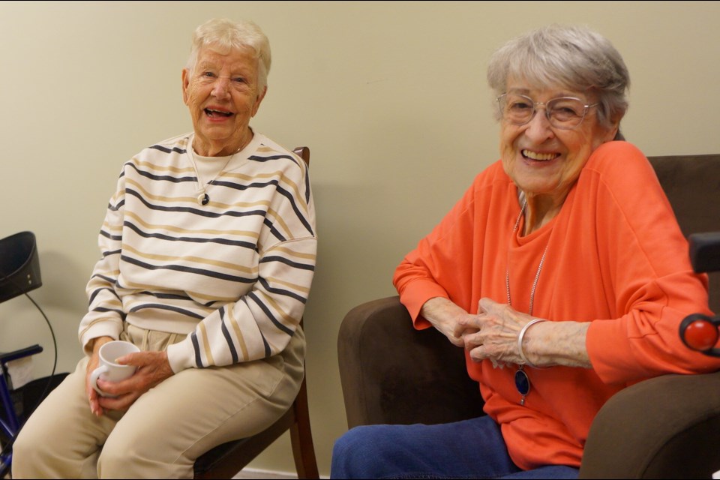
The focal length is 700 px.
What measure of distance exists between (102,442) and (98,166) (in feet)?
3.46

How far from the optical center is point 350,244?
7.04 feet

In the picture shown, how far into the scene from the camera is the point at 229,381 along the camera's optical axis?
5.34 feet

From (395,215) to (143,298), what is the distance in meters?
0.76

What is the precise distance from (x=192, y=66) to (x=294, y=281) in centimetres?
63

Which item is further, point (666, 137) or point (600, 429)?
point (666, 137)

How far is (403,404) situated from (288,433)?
35.3 inches

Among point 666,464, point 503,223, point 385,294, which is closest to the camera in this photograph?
point 666,464

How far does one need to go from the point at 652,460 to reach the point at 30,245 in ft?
6.59

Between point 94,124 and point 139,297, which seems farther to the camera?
point 94,124

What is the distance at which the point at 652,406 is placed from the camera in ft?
3.56

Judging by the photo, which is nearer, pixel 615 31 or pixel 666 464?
pixel 666 464

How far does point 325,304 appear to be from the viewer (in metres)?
2.20

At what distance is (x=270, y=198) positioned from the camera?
1716 millimetres

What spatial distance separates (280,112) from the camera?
215cm

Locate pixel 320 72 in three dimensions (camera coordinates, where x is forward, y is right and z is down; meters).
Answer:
(2.09, -0.12, -0.50)

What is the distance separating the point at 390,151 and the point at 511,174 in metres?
0.61

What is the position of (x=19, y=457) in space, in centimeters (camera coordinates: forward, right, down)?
(154, -75, 48)

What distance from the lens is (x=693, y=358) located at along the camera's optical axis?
45.6 inches

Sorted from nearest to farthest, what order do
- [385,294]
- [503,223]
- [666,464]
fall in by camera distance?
[666,464], [503,223], [385,294]

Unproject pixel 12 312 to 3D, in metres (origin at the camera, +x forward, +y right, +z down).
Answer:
(2.50, -1.25, 0.26)

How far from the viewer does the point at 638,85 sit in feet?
5.97

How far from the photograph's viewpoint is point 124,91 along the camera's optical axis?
7.50 feet
